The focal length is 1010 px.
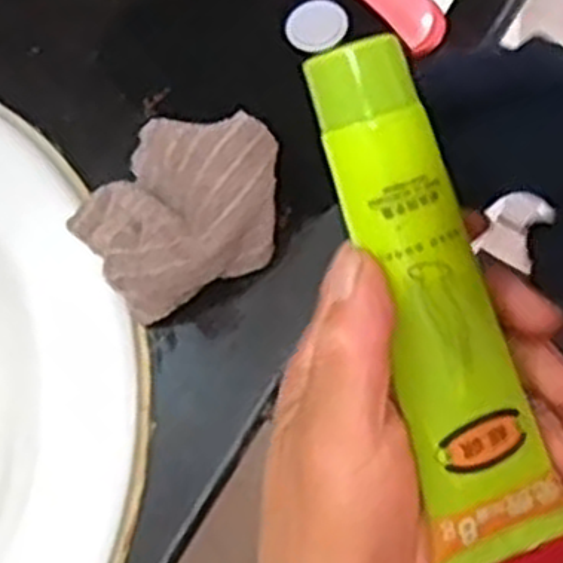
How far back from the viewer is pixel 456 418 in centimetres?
28.2

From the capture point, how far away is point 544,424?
295 millimetres

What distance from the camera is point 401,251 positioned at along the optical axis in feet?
0.893

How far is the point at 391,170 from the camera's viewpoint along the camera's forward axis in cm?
27.2

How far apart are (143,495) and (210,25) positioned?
0.938ft

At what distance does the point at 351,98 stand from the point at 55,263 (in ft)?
1.230

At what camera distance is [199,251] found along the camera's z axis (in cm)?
56.3

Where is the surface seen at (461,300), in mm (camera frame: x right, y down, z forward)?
(50, 5, 278)

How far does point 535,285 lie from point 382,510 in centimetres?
8.0

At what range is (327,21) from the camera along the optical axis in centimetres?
60.9

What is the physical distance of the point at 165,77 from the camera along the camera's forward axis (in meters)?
0.642

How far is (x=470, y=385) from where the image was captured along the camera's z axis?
0.279 meters

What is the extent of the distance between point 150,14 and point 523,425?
449 millimetres

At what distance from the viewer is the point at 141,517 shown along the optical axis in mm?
588

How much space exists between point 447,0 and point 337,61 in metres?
0.361

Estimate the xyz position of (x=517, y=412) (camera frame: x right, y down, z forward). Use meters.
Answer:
(0.068, 0.038, 0.287)

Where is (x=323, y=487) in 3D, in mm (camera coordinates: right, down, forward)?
(11, 54, 266)
